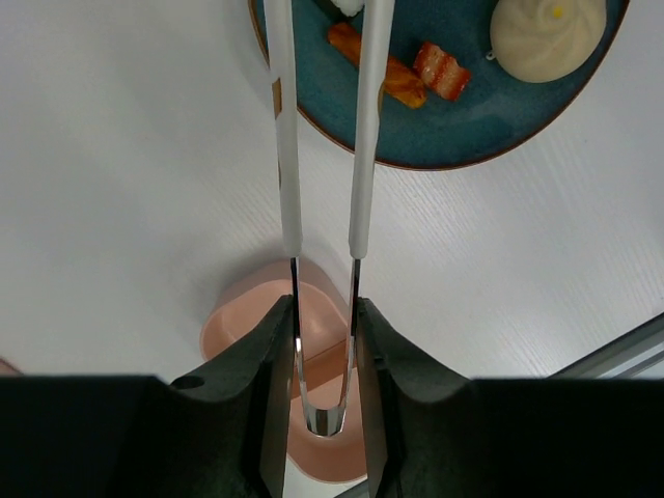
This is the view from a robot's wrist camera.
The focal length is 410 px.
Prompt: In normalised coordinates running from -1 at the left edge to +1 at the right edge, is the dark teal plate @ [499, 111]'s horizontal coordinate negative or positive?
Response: positive

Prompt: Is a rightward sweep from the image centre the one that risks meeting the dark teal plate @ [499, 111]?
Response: yes

